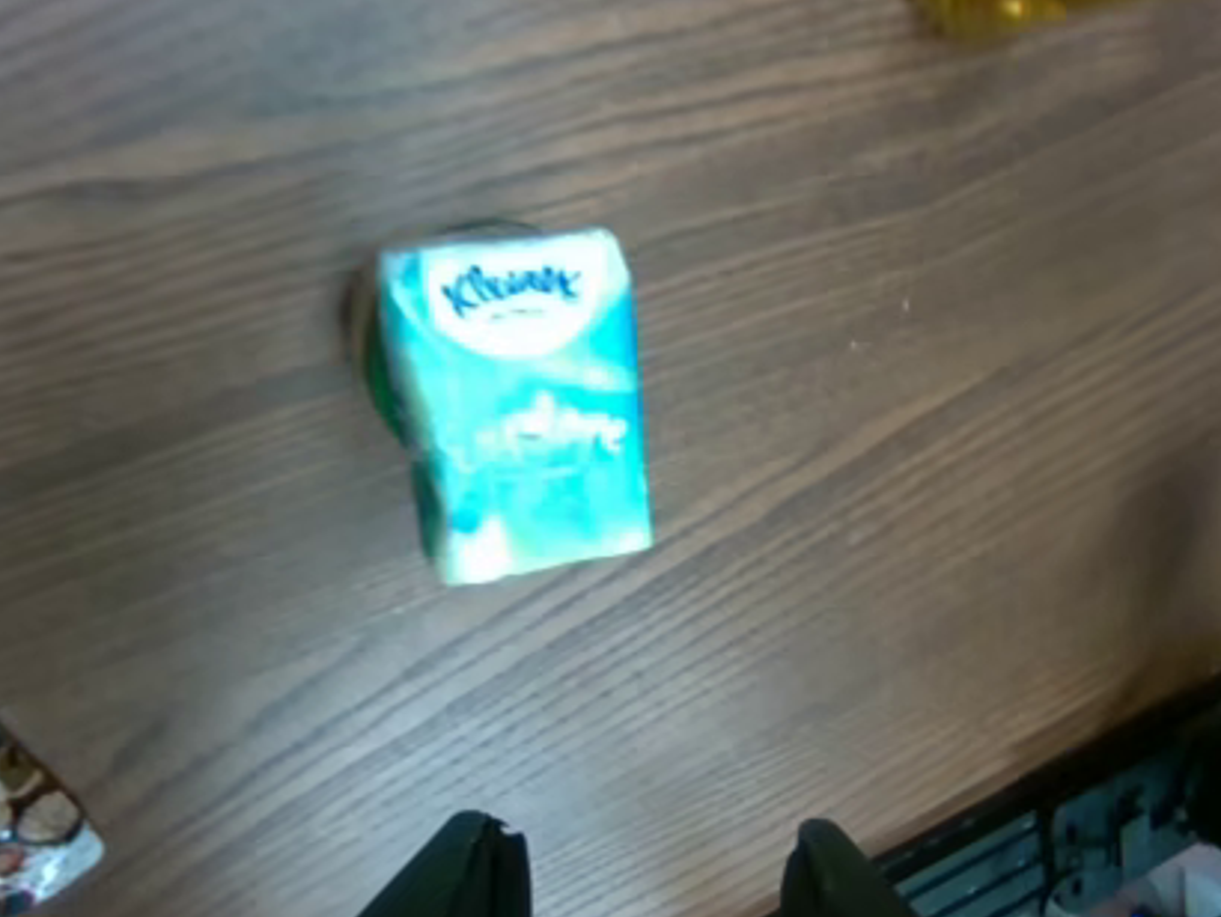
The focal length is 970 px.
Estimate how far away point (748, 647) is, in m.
0.386
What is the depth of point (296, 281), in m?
0.289
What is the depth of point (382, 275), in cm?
19.8
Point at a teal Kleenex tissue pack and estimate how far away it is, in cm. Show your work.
Position in the image: (507, 326)
Opposite edges: (497, 238), (531, 570)
Size in pixels = √((531 - 497)² + (570 - 238)²) = 334 px
Actual size ≈ 7.3 cm
Distance from the camera = focal length × actual size / size in pixels = 970 × 7.3 / 334 = 21.2 cm
